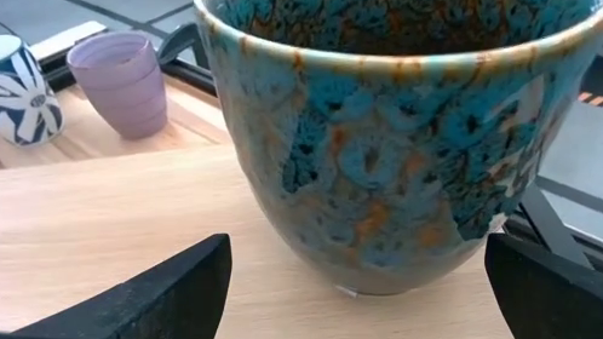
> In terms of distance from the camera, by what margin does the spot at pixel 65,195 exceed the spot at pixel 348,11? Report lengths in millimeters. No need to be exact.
Approximately 63 mm
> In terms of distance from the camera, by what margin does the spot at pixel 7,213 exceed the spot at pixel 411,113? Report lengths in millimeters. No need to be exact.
Approximately 142 mm
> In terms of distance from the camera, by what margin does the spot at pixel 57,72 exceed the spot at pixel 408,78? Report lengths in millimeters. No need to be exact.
Approximately 515 mm
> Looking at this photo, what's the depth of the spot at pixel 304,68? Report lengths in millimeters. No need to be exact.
Approximately 75 mm
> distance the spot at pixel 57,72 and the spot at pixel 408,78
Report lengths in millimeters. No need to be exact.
Approximately 645 mm
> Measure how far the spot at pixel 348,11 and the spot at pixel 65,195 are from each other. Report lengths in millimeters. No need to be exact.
Approximately 180 mm
